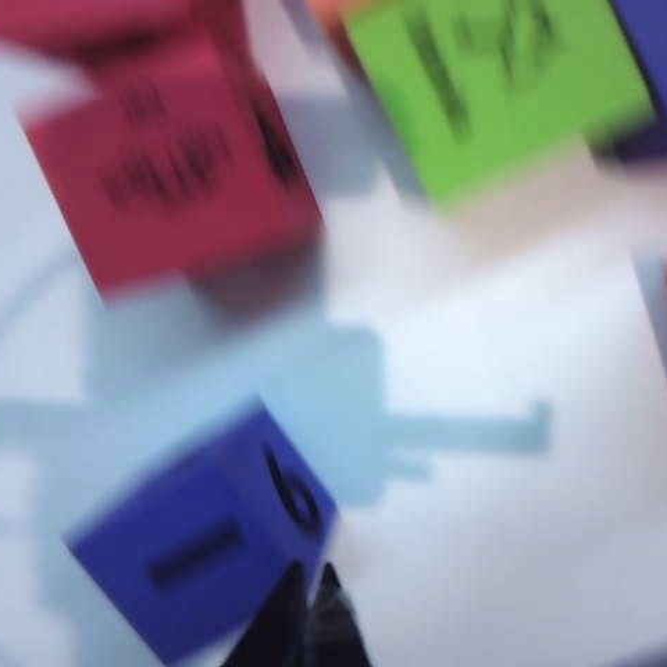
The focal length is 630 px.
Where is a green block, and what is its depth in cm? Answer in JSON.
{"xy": [485, 84], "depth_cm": 13.6}
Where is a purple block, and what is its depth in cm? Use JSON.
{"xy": [188, 555], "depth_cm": 17.0}
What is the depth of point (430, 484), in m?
0.213
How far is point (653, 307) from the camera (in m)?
0.192
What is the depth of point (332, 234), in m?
0.197
